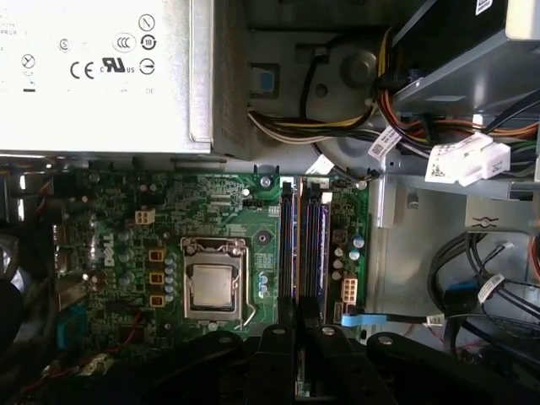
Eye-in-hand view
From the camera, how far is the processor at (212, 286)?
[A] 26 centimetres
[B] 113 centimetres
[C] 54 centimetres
[A]
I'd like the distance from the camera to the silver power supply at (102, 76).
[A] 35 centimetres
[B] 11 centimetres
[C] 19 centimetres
[B]
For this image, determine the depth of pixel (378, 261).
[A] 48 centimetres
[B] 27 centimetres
[B]
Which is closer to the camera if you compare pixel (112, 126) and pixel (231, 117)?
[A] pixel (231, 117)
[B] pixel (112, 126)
[B]
